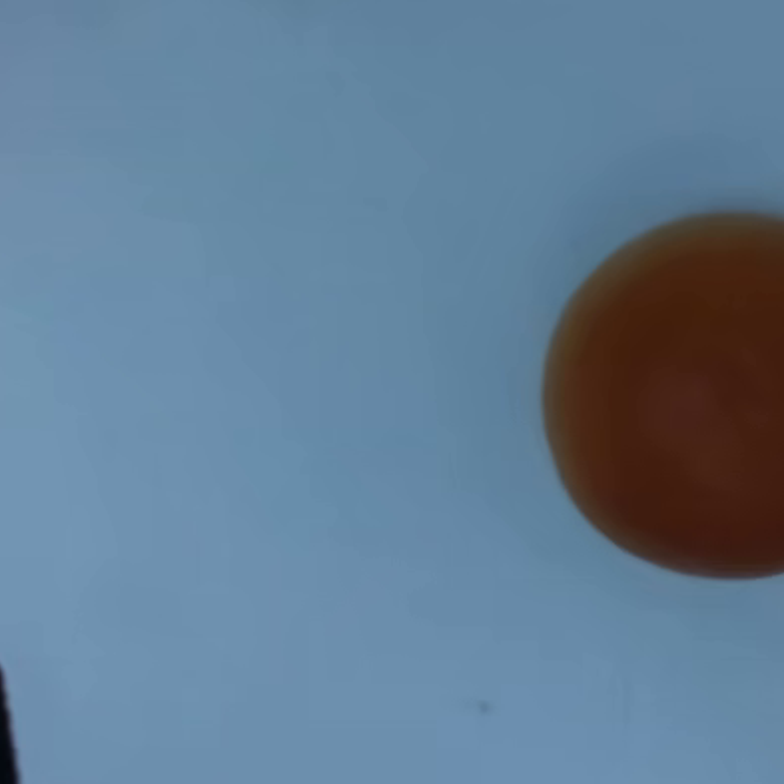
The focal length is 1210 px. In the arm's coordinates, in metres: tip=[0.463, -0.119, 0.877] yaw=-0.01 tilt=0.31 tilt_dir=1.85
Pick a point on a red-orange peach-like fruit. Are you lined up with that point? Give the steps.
Red-orange peach-like fruit: pixel (735, 395)
Going straight down, the gripper lands at: (488, 475)
Error right in the image ≈ 0.044 m
Error up in the image ≈ 0.021 m
Image right, in the arm's axes = (cos(yaw), sin(yaw)) = (cos(-0.01), sin(-0.01)) = (1.000, -0.010)
Image up, in the arm's axes = (-sin(yaw), cos(yaw)) = (0.010, 1.000)
Move = error right · image right + error up · image up = 0.044 · (1.000, -0.010) + 0.021 · (0.010, 1.000) = (0.044, 0.021) m
Target = tip + move = (0.463, -0.119) + (0.044, 0.021) = (0.507, -0.098) m
Distance to move = √(0.044² + 0.021²) = 0.049 m
Lined up (within 0.02 m)? 0.049 ≥ 0.02, so no
